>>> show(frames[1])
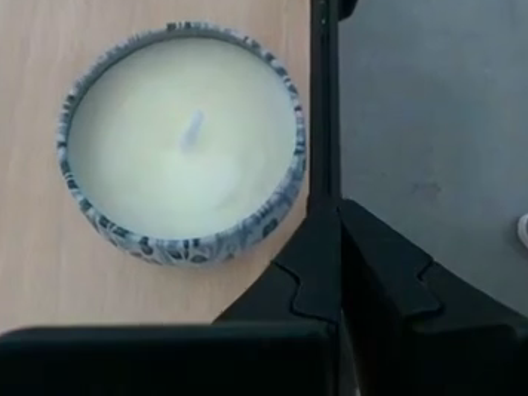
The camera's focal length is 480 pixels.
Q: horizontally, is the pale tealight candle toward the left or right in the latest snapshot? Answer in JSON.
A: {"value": "left"}
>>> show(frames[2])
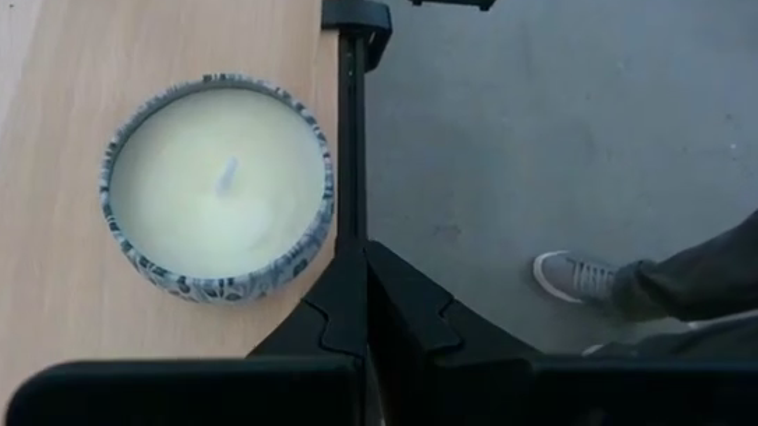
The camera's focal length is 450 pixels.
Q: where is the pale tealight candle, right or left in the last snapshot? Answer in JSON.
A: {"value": "left"}
